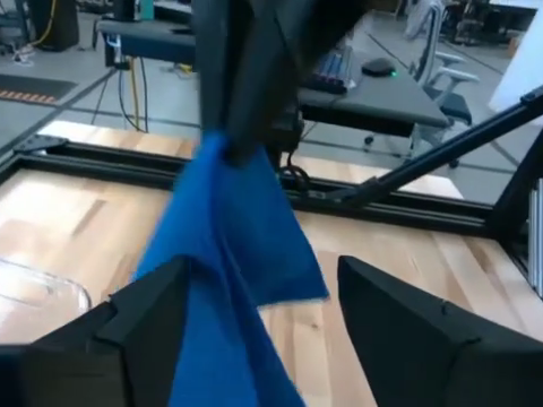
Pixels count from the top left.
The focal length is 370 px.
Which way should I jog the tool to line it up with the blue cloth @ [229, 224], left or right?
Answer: Left
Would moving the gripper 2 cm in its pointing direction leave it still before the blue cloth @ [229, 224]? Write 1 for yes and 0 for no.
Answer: 0
